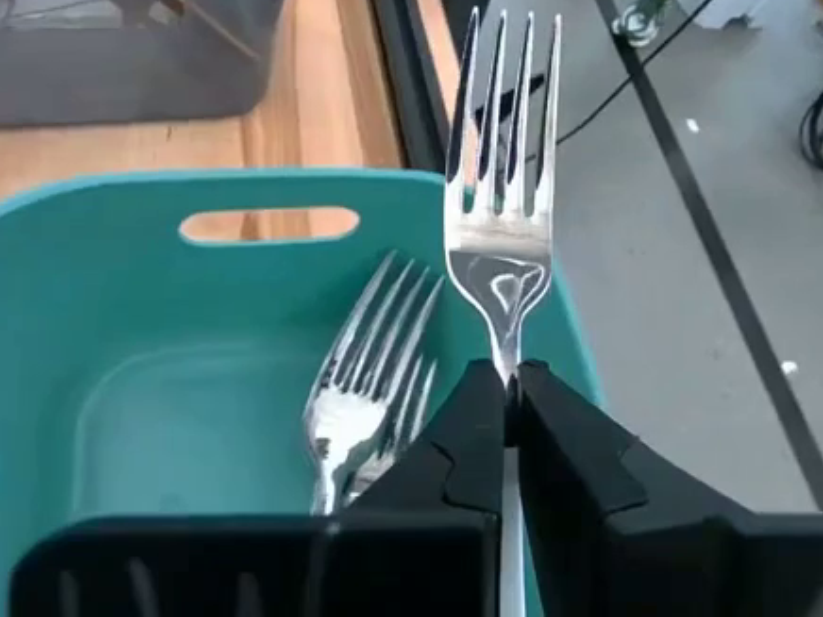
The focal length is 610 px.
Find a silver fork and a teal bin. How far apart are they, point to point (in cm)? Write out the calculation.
Silver fork: at (353, 391), depth ≈ 19.0 cm
Teal bin: at (131, 336), depth ≈ 18.2 cm
Offset across the image ≈ 6.8 cm
Depth offset = 19.0 − 18.2 = 0.8 cm
Total distance = √(offset across the image² + depth offset²) = √(6.8² + 0.8²) = 6.8 cm
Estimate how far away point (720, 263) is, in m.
1.446
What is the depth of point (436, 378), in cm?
20.5
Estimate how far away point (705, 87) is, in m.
1.772
